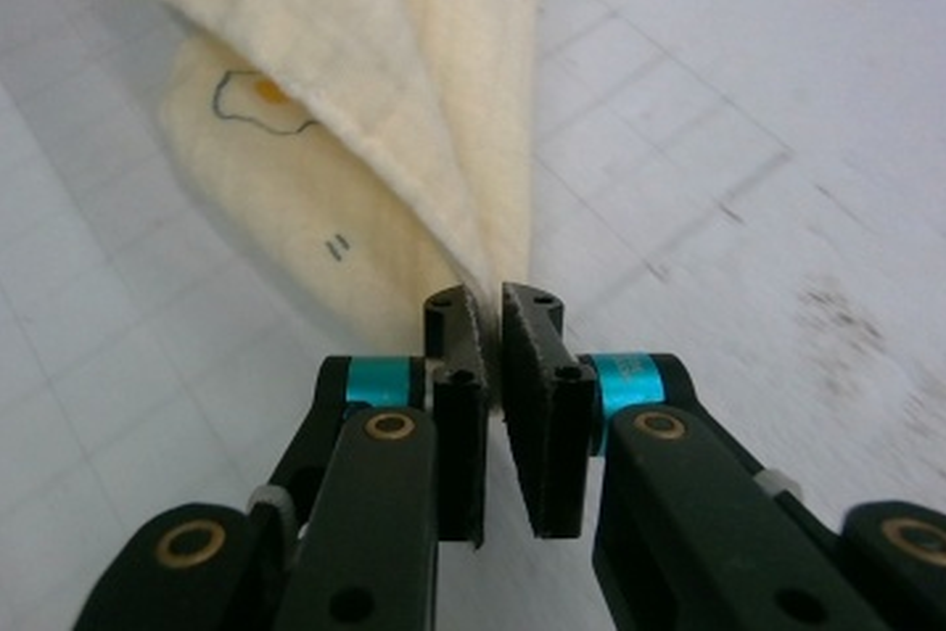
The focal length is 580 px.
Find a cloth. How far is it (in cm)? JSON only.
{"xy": [344, 117], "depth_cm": 12.2}
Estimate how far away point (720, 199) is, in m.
0.132
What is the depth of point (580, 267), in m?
0.127
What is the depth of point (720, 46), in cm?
14.9
